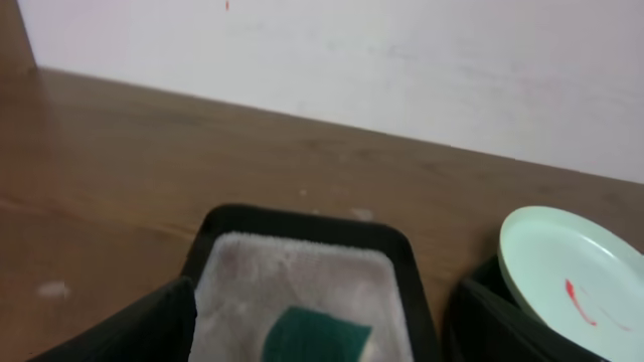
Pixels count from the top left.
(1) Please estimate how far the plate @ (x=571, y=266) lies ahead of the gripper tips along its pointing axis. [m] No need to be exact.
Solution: 0.20 m forward.
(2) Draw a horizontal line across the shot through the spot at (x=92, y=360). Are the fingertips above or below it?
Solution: The fingertips appear above the spot at (x=92, y=360) in the shot.
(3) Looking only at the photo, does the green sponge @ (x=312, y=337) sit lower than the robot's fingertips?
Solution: Yes.
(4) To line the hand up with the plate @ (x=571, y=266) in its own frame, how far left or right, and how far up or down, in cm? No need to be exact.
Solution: Aligning the claw with the plate @ (x=571, y=266) in the gripper frame takes 26 cm to the right and 16 cm down.
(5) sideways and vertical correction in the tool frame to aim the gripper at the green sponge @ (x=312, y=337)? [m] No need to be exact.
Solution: Shift 0.01 m to the left and 0.12 m down.
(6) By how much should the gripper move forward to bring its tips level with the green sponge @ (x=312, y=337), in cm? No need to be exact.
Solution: I'd say 8 cm.
